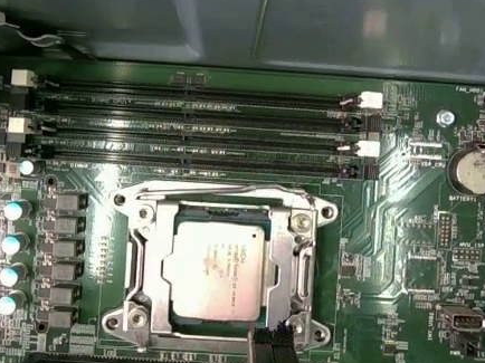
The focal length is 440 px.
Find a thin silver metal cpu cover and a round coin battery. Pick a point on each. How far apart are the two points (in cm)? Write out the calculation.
Thin silver metal cpu cover: pixel (304, 246), depth ≈ 19.5 cm
Round coin battery: pixel (473, 171), depth ≈ 19.7 cm
Offset in the image plane ≈ 8.3 cm
Depth offset = 19.7 - 19.5 = 0.2 cm
Distance = sqrt(offset in the image plane^2 + depth offset^2) = sqrt(8.3^2 + 0.2^2) = 8.3 cm
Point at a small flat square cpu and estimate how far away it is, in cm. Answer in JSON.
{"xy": [218, 269], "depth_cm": 19.2}
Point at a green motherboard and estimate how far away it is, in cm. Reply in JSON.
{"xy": [406, 256], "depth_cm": 20.2}
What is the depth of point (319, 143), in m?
0.199
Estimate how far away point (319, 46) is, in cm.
16.8
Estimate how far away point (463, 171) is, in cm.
19.7
